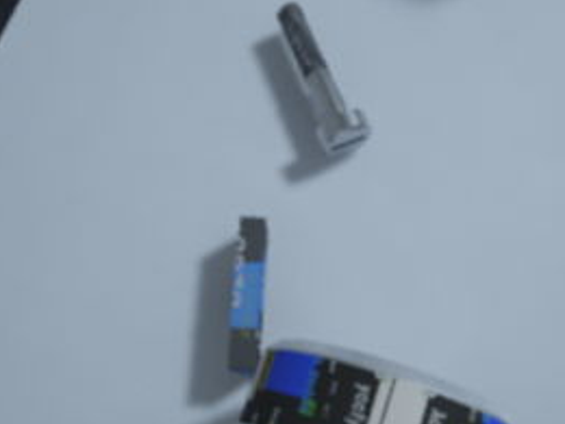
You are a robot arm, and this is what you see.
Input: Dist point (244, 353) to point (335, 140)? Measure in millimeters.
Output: 97 millimeters
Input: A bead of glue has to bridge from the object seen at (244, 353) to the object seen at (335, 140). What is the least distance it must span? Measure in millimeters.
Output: 40 millimeters
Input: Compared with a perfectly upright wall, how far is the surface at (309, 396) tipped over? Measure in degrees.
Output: 60 degrees
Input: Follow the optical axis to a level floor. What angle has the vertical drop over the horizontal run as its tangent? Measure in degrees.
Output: 68 degrees
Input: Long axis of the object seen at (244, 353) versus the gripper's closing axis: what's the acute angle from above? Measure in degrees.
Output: 86 degrees
